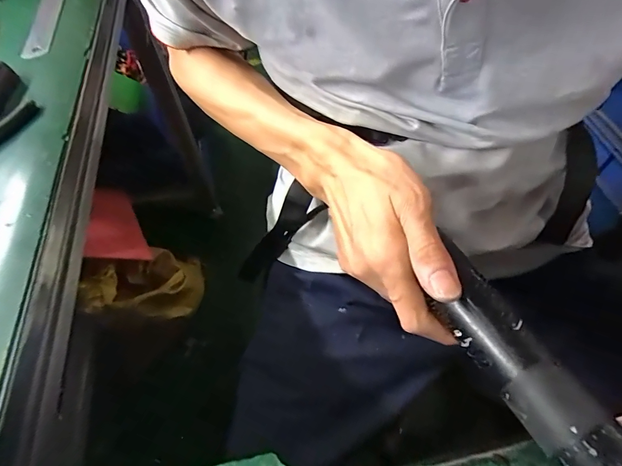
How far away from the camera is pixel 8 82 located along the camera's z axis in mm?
334

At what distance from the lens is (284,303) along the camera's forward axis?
39.1cm

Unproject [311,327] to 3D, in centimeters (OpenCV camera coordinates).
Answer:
(0.0, 9.4, 37.6)

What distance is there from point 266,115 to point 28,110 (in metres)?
0.210

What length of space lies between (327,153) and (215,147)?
90.1 cm

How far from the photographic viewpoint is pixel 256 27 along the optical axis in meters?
0.266

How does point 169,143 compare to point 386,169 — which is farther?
point 169,143

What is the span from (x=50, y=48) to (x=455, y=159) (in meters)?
0.414

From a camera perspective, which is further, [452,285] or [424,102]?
[424,102]

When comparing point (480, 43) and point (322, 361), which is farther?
point (322, 361)

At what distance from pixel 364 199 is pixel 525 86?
0.466ft

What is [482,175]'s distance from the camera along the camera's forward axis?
314 millimetres

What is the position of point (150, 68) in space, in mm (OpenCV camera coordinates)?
(-320, -329, 722)

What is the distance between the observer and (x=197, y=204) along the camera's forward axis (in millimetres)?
1077

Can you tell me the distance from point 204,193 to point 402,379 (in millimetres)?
863

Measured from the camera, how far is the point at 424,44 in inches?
9.27

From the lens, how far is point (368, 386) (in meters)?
0.377

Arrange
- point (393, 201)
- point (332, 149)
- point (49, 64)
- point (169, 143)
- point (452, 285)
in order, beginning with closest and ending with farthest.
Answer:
point (452, 285) < point (393, 201) < point (332, 149) < point (49, 64) < point (169, 143)

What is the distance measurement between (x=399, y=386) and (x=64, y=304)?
30.5 cm

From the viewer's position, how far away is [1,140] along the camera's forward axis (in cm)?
30.3

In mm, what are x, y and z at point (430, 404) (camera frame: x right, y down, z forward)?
(118, 168, 374)

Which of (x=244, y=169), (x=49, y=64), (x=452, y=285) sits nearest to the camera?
(x=452, y=285)

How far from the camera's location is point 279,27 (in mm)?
262
